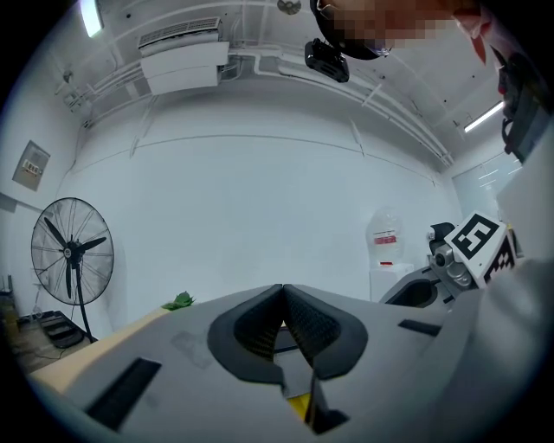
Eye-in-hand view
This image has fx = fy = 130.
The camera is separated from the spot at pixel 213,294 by 732 millimeters.
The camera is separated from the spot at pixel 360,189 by 1167 millimeters.
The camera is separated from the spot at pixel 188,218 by 802 millimeters.
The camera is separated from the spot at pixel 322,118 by 1342 millimeters.
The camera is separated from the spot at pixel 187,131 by 954 millimeters.
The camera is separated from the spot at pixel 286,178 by 1019 millimeters.
